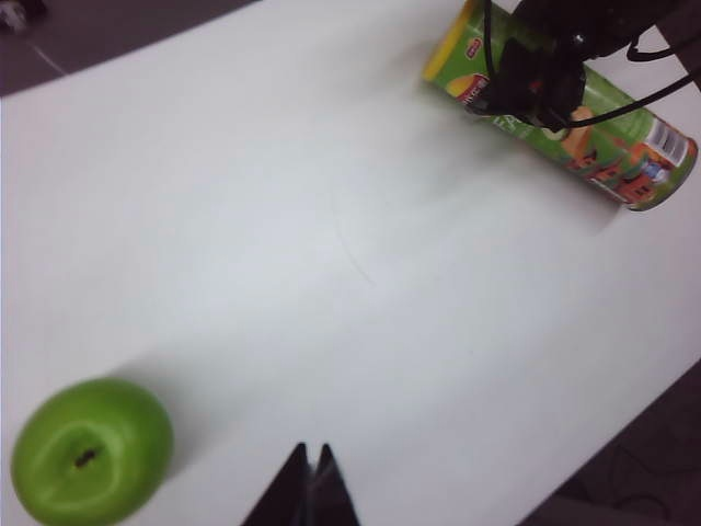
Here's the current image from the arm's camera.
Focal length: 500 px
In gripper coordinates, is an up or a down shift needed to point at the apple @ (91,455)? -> down
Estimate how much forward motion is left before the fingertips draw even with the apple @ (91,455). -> 11 cm
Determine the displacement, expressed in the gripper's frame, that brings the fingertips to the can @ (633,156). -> right by 20 cm / down by 3 cm / forward by 29 cm
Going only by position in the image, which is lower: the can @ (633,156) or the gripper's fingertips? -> the gripper's fingertips
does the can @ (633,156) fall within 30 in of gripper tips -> yes
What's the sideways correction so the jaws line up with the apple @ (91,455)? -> left by 13 cm
